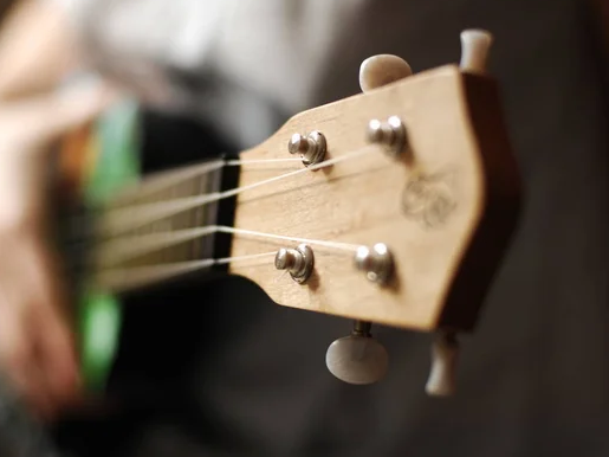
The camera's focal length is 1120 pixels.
**Question:** Looking at the tuning peg at 357,356, how wide is it? Answer in cm.
**Answer:** 1.7 cm.

**Question:** Find the depth of the tuning peg at 357,356. Answer in cm.
**Answer:** 31.0 cm.

